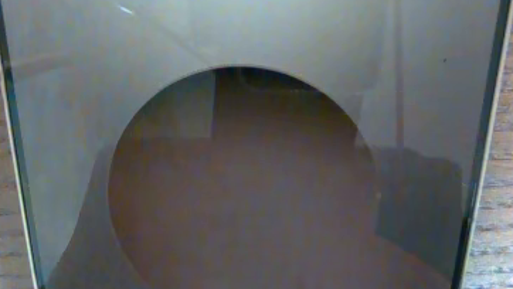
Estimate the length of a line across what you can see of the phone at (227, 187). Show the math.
Physical size: about 8.1 cm
Edge pixels: (20, 187), (478, 187)
Apparent size = 478 - 20 = 458 px
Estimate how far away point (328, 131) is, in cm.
7.6
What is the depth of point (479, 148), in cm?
8.1
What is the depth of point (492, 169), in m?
0.084
